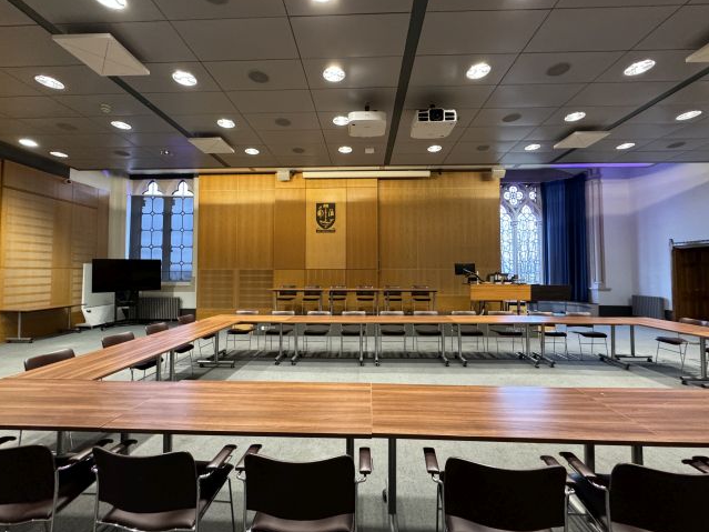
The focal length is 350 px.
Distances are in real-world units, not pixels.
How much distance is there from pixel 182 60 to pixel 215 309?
25.0 feet

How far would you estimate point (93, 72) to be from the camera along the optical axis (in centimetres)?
390

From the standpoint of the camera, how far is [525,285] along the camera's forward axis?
308 inches

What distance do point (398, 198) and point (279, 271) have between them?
4.13 m

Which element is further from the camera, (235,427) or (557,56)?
(557,56)

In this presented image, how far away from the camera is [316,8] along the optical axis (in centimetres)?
295

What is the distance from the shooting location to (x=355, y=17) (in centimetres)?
305

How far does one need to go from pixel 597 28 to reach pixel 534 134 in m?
2.83

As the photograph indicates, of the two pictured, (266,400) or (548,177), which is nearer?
(266,400)

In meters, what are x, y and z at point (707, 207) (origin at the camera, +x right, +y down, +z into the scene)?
(8.31, -1.39, 8.21)

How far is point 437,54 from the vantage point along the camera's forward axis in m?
3.61

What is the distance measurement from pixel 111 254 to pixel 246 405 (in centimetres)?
1065

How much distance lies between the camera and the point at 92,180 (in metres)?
9.56

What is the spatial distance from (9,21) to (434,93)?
4.36 meters

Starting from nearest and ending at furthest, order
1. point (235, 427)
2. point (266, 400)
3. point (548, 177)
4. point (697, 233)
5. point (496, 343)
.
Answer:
point (235, 427) < point (266, 400) < point (496, 343) < point (697, 233) < point (548, 177)

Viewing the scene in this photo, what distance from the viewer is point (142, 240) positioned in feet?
35.3

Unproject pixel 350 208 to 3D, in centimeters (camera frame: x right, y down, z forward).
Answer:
(-13, -170, 1019)

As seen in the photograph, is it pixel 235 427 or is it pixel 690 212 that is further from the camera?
pixel 690 212

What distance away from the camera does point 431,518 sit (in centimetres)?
216

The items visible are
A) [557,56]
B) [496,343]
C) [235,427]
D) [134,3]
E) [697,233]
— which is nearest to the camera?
[235,427]

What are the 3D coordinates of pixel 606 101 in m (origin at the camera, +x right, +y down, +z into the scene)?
(3.38, -2.21, 4.65)

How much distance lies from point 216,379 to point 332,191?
21.8ft

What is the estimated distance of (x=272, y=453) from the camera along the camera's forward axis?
115 inches
